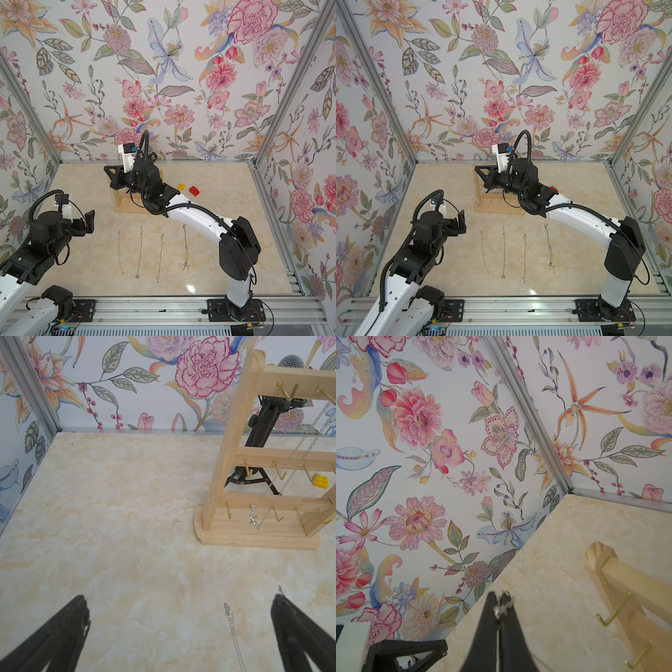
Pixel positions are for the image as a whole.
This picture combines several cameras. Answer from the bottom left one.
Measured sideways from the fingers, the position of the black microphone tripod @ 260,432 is 14.7 cm right.
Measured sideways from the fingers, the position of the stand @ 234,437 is 6.4 cm right.
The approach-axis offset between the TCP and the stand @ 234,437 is 16.7 cm.
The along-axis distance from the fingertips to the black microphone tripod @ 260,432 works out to 29.8 cm.
